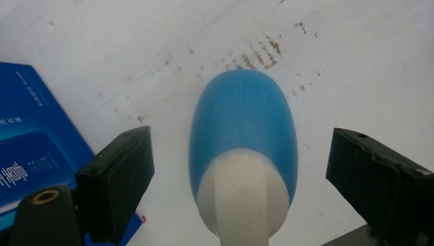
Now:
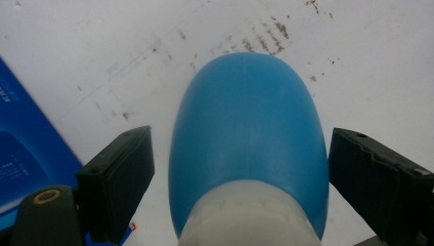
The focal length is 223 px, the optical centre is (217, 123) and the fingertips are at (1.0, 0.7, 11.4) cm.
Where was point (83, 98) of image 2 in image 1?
[103, 104]
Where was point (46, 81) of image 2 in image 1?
[72, 88]
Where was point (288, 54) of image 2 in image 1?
[280, 67]
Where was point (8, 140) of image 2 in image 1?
[42, 138]
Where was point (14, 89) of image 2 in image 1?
[45, 95]
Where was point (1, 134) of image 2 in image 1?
[36, 133]
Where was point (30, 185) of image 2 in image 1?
[60, 176]
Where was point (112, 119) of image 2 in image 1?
[127, 122]
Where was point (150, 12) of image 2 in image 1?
[164, 31]
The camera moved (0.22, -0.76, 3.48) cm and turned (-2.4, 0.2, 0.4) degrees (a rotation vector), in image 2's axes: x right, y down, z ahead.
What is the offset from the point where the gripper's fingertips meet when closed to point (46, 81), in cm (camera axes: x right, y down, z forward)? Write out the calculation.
In image 1: (72, 88)
Lens distortion: small
With the camera's turn undone = (72, 88) rotated by (2.4, -0.2, -0.4) degrees = (70, 79)
Shift in x = 70 - 46 = 24 px
Pixels from centre = 70 - 217 = -147 px
Depth = (focal length · move right - pixels from centre · move ahead) / shift = (223 · 0.22 - (-147) · 3.48) / 24 = (49.06 - (-511.56)) / 24 = 560.62 / 24 = 23.4 cm
Right of the camera ≈ -18.1 cm
Down from the camera ≈ -4.4 cm
Offset = (right, down, depth) - fingertips = (-18.1, -4.4, 23.4) - (1.0, 0.7, 11.4) = (-19.1, -5.1, 12.0) cm
Between the fingers? no
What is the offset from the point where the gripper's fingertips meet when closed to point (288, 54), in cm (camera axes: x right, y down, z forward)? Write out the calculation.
In image 1: (280, 67)
Lens distortion: small
With the camera's turn undone = (280, 67) rotated by (2.4, -0.2, -0.4) degrees = (279, 57)
Shift in x = 279 - 288 = -9 px, too small to triangulate
Estimated depth ≈ 21.1 cm
Right of the camera = (x - centre x) · depth / focal length = (288 - 217) · 21.1 / 223 = 6.7 cm
Down from the camera = (y - centre y) · depth / focal length = (54 - 123) · 21.1 / 223 = -6.5 cm
Offset = (right, down, depth) - fingertips = (6.7, -6.5, 21.1) - (1.0, 0.7, 11.4) = (5.7, -7.2, 9.7) cm
Between the fingers? no
